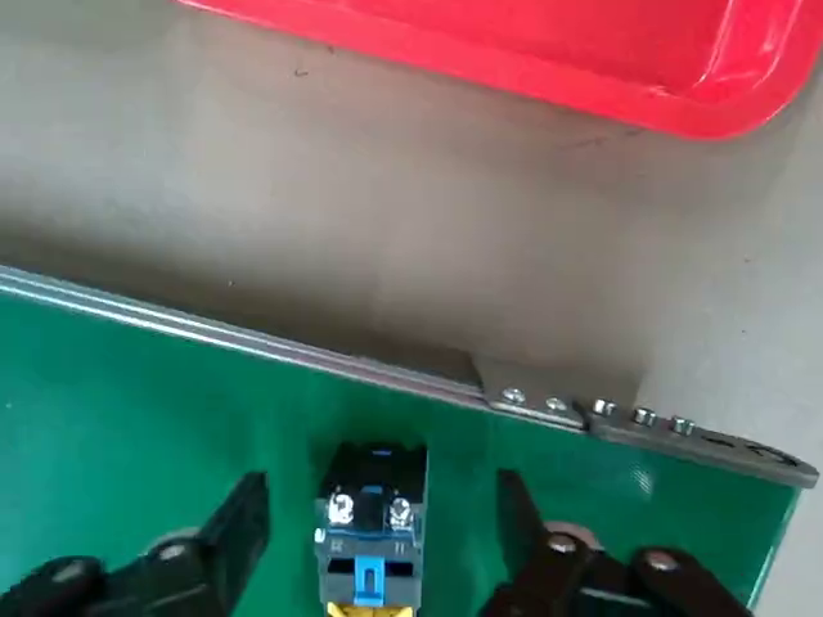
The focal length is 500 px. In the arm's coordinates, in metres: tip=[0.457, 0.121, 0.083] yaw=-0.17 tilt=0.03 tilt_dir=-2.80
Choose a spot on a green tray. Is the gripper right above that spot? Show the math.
Green tray: at (138, 408)
Where the gripper would land: (385, 485)
Offset right in the image ≈ -0.087 m
Offset up in the image ≈ 0.020 m
Image right, in the arm's axes = (cos(yaw), sin(yaw)) = (cos(-0.17), sin(-0.17)) = (0.986, -0.169)
Image up, in the arm's axes = (-sin(yaw), cos(yaw)) = (0.169, 0.986)
Move = offset right × image right + offset up × image up = -0.087 × (0.986, -0.169) + 0.020 × (0.169, 0.986) = (-0.082, 0.034) m
Goal = tip + move = (0.457, 0.121) + (-0.082, 0.034) = (0.375, 0.155) m
Length of the move = √((-0.082)² + 0.034²) = 0.089 m
Lined up (within 0.02 m)? 0.089 ≥ 0.02, so no
